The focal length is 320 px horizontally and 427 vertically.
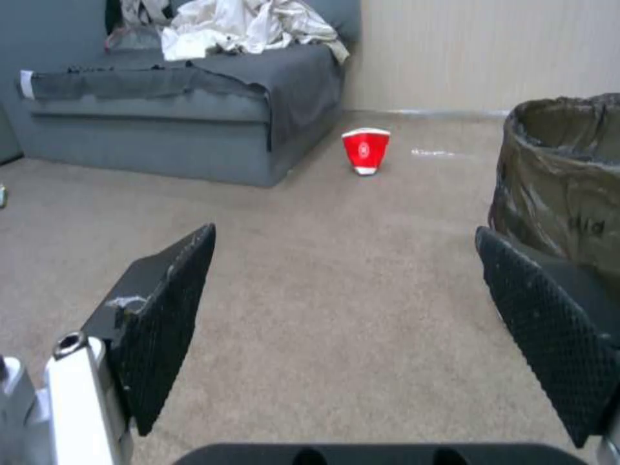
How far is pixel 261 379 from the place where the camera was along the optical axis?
1.534ft

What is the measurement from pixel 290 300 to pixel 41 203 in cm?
97.9

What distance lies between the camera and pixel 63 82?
116.7 centimetres

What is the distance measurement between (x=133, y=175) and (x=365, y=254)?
92.9 centimetres

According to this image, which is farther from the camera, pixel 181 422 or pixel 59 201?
pixel 59 201

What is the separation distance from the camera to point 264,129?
0.914 m

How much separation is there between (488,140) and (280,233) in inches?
35.13

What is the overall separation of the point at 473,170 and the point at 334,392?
82.1 centimetres

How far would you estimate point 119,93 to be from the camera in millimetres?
1083

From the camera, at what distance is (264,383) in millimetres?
464

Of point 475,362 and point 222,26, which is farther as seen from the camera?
point 222,26

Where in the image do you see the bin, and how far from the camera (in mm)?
[562, 194], 400 mm

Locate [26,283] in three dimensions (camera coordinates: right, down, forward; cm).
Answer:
(-63.7, 7.7, 70.4)

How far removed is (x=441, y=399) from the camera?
1.417ft

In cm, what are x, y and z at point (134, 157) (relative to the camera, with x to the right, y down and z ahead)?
(-66.5, -22.4, 118.7)

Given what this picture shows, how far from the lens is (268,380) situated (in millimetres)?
467

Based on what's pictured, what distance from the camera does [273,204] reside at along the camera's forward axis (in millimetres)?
920

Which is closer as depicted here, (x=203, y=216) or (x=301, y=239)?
(x=301, y=239)
